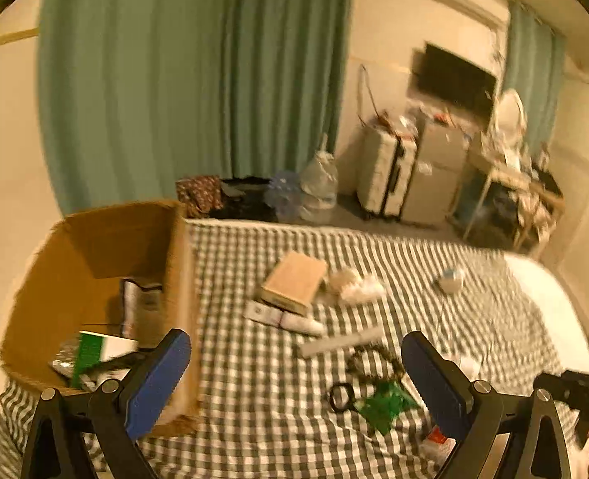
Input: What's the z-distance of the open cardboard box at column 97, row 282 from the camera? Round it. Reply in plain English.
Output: Roughly 34 centimetres from the viewpoint.
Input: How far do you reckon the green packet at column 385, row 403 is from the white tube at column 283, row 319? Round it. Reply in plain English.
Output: Around 18 centimetres.
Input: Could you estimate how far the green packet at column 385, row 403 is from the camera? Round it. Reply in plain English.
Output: Somewhere near 25 centimetres.
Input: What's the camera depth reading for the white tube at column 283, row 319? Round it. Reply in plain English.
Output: The white tube at column 283, row 319 sits about 34 centimetres away.
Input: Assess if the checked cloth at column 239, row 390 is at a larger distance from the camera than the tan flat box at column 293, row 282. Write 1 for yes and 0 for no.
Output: 0
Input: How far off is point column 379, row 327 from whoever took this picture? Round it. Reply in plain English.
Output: 35 centimetres from the camera.
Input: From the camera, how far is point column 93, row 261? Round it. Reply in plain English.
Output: Close to 34 centimetres.
